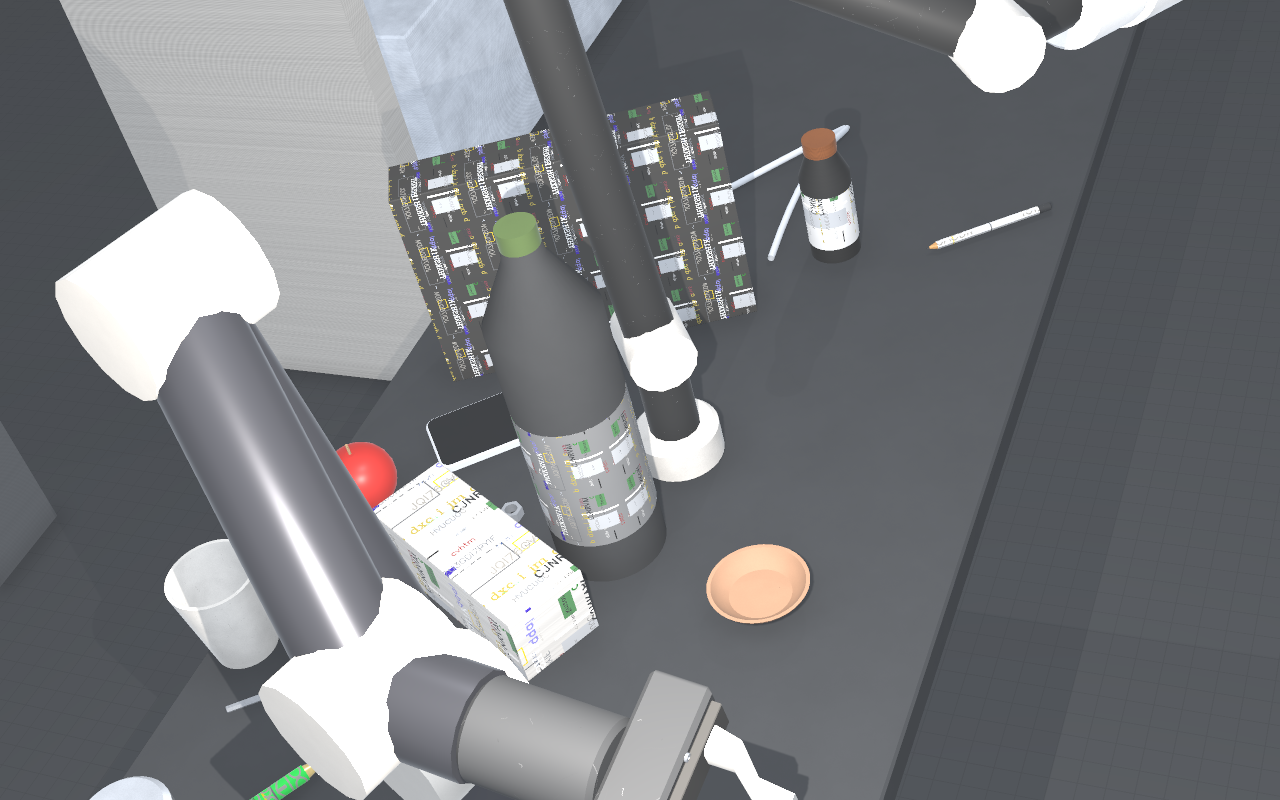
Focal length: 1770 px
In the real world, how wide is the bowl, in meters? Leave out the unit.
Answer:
0.08
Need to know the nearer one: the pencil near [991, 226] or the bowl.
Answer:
bowl
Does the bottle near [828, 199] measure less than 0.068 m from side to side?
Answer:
yep
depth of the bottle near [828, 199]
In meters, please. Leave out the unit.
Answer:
1.55
